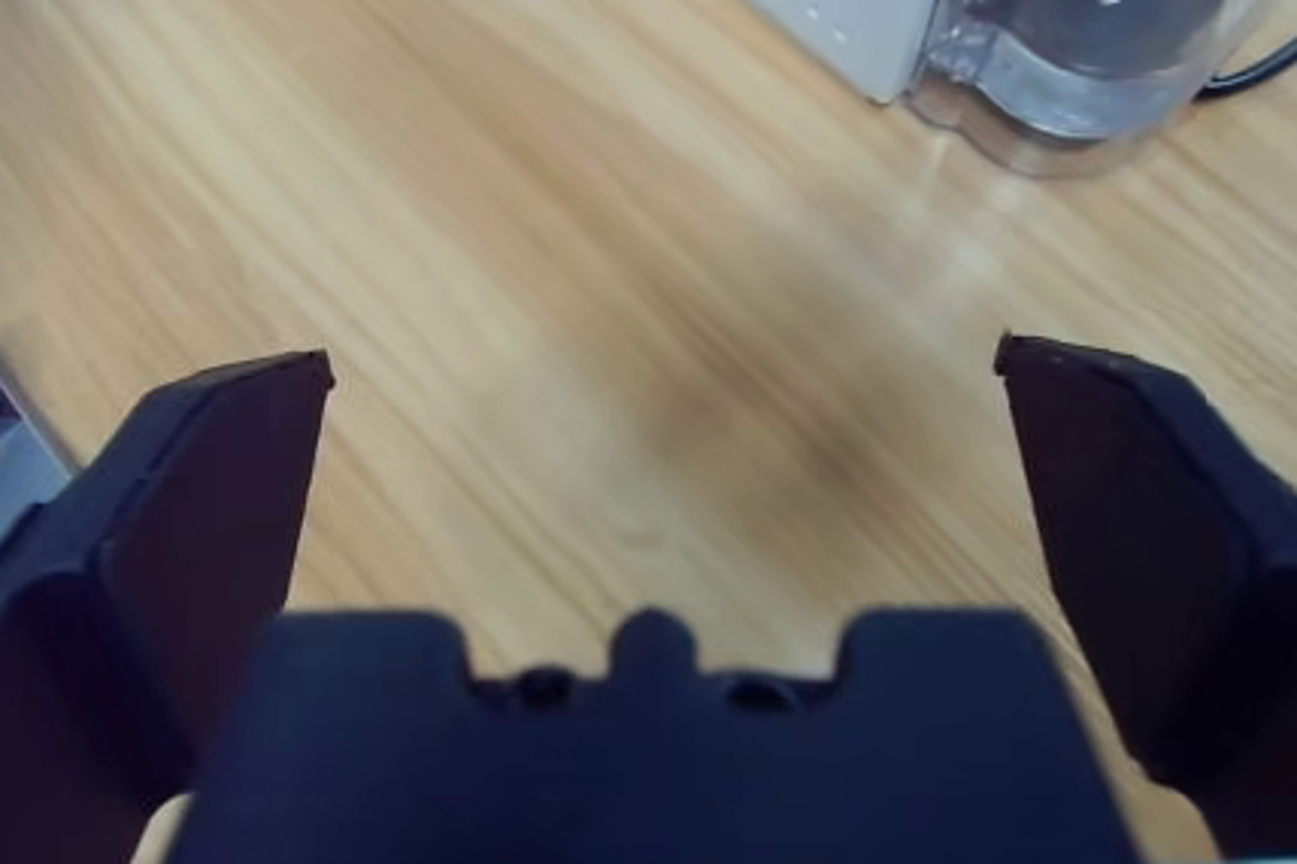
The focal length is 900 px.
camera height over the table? The camera is at 269 mm.
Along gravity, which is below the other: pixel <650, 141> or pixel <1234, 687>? It's pixel <650, 141>.
